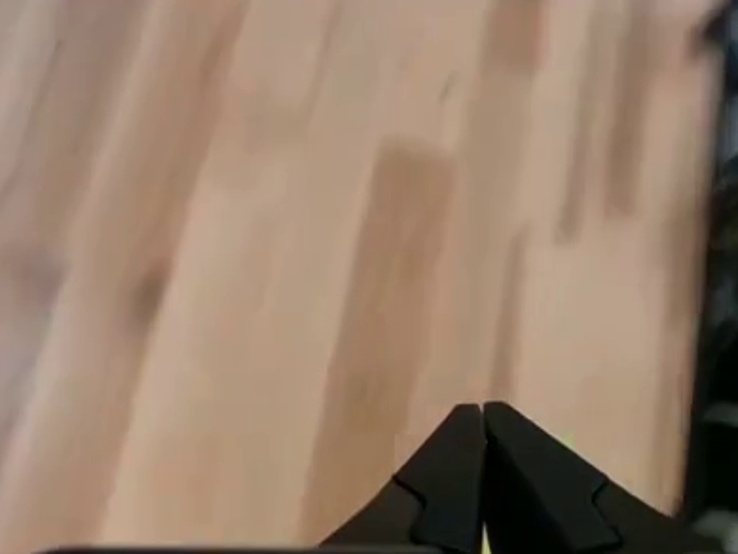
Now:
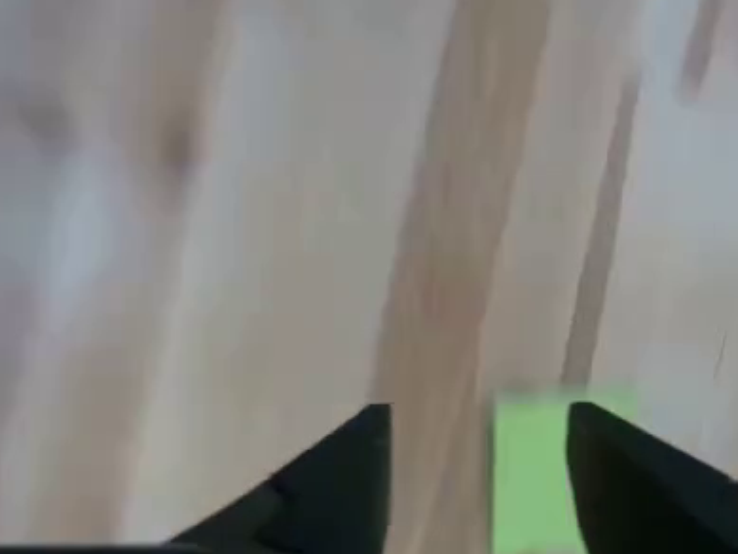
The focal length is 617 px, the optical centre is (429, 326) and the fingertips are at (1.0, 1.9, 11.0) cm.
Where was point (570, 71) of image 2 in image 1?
[469, 228]
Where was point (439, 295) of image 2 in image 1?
[368, 400]
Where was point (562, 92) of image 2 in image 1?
[463, 244]
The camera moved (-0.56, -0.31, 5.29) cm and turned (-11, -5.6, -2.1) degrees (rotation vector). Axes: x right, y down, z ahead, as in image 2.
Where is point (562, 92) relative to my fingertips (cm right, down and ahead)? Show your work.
Same point in image 1: (463, 244)
Lens distortion: small
Without the rotation = (463, 244) rotated by (11, 5.6, 2.1) degrees = (533, 120)
Shift in x = 533 - 562 = -29 px
Pixels from centre = 533 - 429 = 104 px
Depth = (focal length × move right - pixels from centre × move ahead) / shift = (617 × (-0.56) - 104 × 5.29) / (-29) = (-345.52 - 550.16) / (-29) = -895.68 / (-29) = 30.9 cm
Right of the camera = (x - centre x) × depth / focal length = (562 - 429) × 30.9 / 617 = 6.7 cm
Down from the camera = (y - centre y) × depth / focal length = (92 - 326) × 30.9 / 617 = -11.7 cm
Offset = (right, down, depth) - fingertips = (6.7, -11.7, 30.9) - (1.0, 1.9, 11.0) = (5.7, -13.6, 19.9) cm
Is that point where the fingertips would close? no
